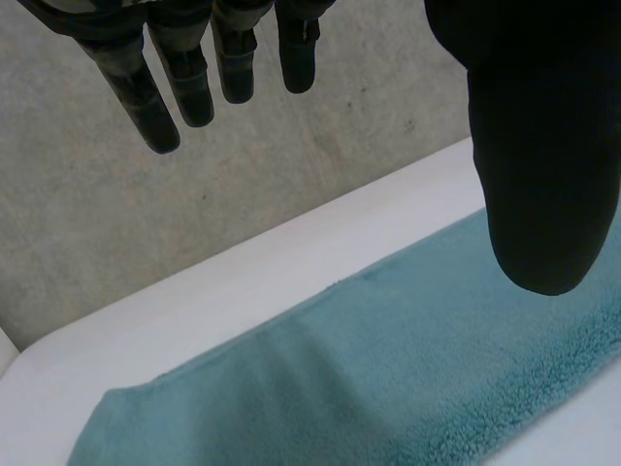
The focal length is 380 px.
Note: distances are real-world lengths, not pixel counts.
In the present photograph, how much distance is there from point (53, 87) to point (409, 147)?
1.999ft

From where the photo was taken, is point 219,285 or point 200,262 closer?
point 219,285

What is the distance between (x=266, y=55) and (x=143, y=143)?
0.248 metres

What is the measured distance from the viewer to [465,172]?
63.6cm

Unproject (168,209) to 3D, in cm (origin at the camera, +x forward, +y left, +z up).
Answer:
(62.9, 23.7, 4.5)

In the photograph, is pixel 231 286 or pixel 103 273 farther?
pixel 103 273

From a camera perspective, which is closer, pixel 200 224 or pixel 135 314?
pixel 135 314

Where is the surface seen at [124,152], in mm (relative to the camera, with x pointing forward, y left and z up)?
(591, 291, 130)

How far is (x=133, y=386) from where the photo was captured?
0.367 m

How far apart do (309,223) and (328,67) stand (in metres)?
0.281

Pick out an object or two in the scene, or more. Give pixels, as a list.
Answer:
- towel (340, 379)

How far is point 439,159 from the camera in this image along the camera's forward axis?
2.402 feet

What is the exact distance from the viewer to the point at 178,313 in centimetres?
49.7

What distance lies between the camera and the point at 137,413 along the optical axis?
33.0cm

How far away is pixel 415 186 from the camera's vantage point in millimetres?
641

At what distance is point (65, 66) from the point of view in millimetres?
544

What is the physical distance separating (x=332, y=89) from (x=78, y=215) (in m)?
0.471

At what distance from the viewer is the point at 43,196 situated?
566mm
